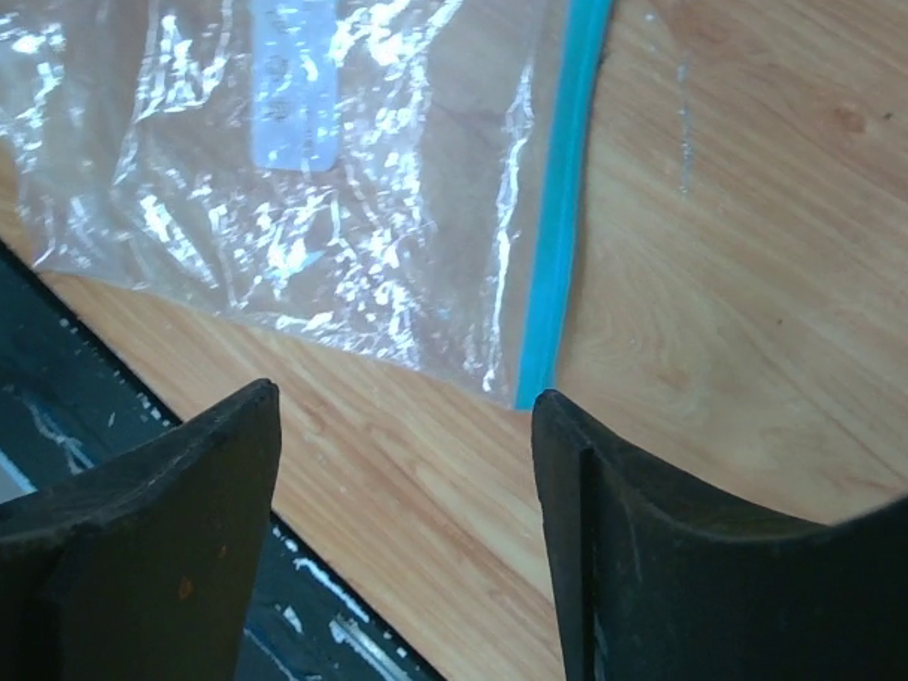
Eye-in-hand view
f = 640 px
Prompt: The bag located at <272, 122>: still ahead of the fingertips after they advance 30 cm in the direction they face? Format: JSON
Response: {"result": false}

Prompt: So is the bag located at <272, 122> left of the fingers, or right of them? Format: JSON
Response: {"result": "left"}

Prompt: tcp to the teal zipper located at <540, 334> along the approach axis, how far
Measure in cm. Format: JSON
Response: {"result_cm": 5.9}

